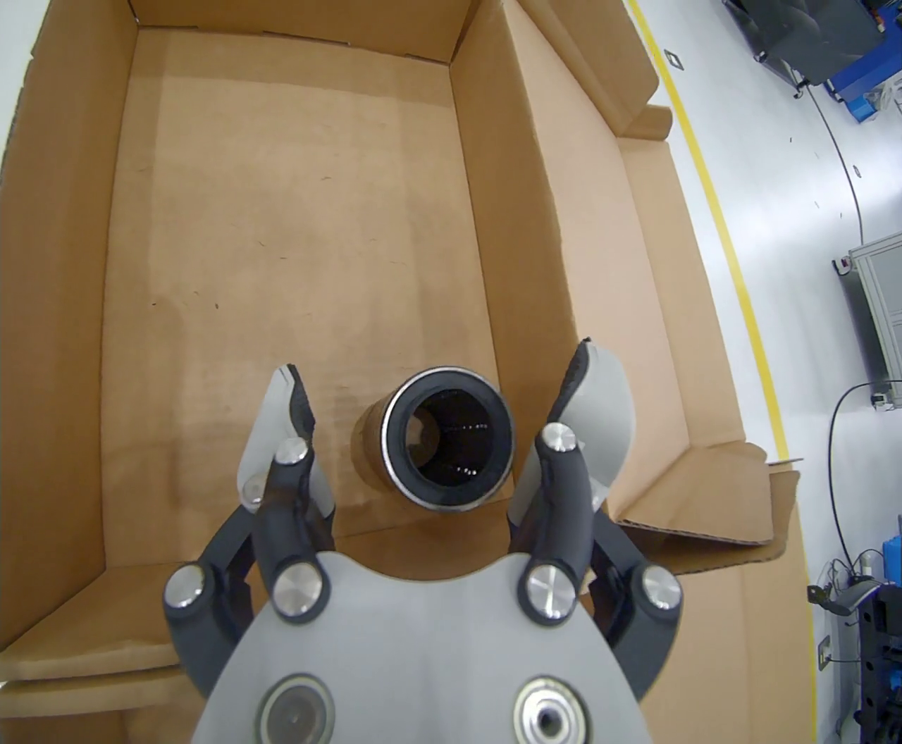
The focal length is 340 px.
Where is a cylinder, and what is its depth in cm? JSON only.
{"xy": [440, 437], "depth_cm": 18.8}
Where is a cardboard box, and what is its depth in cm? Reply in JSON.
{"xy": [405, 187], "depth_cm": 21.3}
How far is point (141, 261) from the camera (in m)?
0.162
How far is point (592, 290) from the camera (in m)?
0.170
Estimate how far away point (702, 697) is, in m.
0.170
